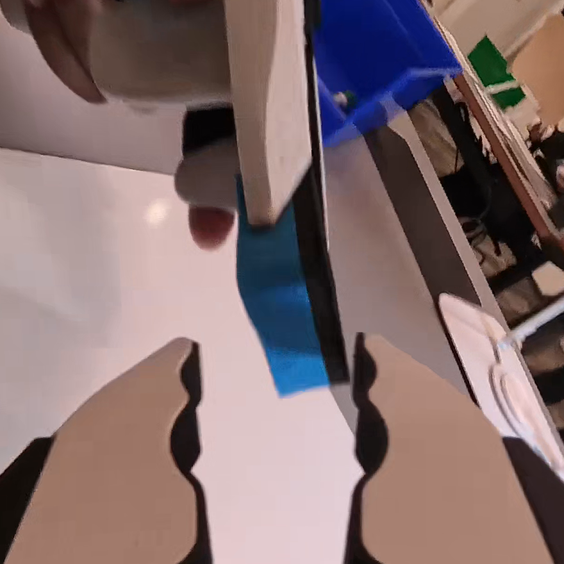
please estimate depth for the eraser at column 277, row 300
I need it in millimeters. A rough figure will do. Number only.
126
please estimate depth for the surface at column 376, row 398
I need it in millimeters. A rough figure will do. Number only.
100
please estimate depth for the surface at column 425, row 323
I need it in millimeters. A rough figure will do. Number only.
449
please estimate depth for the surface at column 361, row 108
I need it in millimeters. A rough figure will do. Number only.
398
